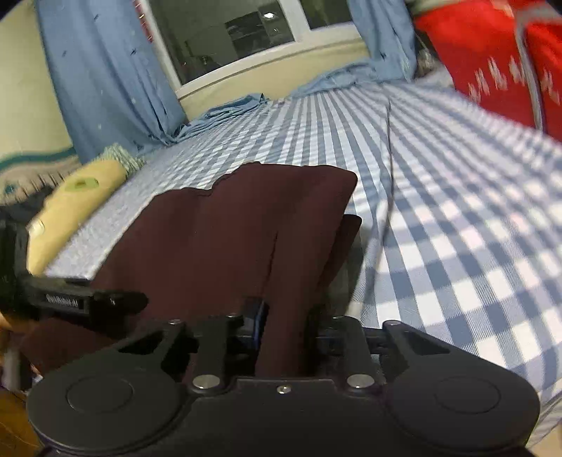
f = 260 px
### how far is the point at column 63, row 261 from the point at column 320, row 53 in real life
Round it.
58 inches

### Camera-to-point at column 408, row 207 range? Round it.
10 inches

### Say the depth of the point at column 261, row 116. Round it.
39 inches

### Which object, the point at column 63, row 261 or the point at column 455, row 315, has more distance to the camera?
the point at column 63, row 261

### So how far is the point at column 261, row 116 from the point at column 347, row 361? Round it.
43 inches

### Does the camera see the point at column 347, row 361 from a shorter distance than the point at column 400, row 430?
no

### how far away is the point at column 455, row 315 from the point at column 408, row 207
Round it.
5 inches

### Work out how far the point at column 320, row 53 is from the camera's viewpoint. Round it.
45 inches

